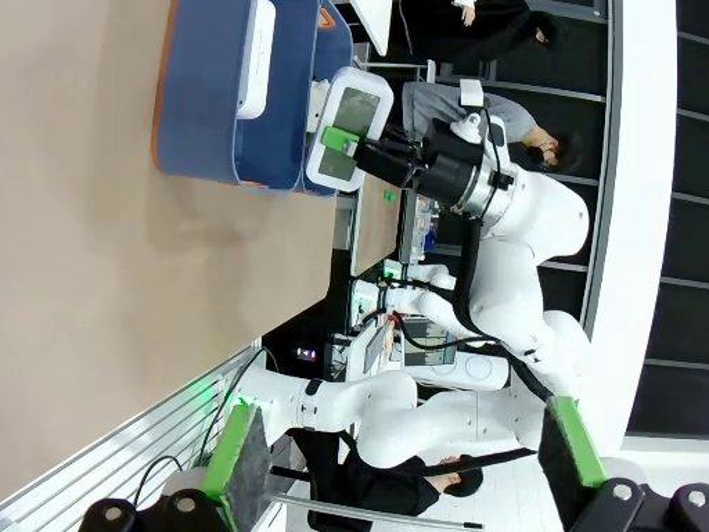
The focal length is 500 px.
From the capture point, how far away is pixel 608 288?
12.935 feet

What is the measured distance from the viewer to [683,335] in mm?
3871

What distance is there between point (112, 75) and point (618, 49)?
452.2cm

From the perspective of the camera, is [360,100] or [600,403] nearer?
[360,100]

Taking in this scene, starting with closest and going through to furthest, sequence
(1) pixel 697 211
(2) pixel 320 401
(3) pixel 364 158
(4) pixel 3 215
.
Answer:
(4) pixel 3 215, (3) pixel 364 158, (2) pixel 320 401, (1) pixel 697 211

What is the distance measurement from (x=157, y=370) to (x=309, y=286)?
22.19 inches

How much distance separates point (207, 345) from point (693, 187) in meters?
4.469

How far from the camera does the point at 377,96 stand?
1.746 feet

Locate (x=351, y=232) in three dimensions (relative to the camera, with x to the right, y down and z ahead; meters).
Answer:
(-0.016, -0.147, 2.168)

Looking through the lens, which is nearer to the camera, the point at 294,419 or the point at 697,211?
the point at 294,419

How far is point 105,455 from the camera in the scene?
622mm

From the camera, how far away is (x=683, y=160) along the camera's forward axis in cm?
367.2

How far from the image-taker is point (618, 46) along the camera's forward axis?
12.169 ft

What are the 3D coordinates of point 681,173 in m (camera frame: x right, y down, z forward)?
(2.852, -0.823, 3.695)

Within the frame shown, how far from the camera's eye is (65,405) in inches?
14.33

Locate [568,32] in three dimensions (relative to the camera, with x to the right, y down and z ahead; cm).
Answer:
(190.6, -212.6, 392.0)

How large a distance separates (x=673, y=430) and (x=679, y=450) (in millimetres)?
220

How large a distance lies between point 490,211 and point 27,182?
0.477 metres

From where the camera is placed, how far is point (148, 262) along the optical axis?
47.8 centimetres

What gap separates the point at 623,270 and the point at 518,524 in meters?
2.279

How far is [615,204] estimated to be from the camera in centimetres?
384.2

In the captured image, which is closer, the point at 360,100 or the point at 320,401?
the point at 360,100

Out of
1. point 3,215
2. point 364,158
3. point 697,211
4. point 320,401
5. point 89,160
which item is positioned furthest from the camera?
point 697,211
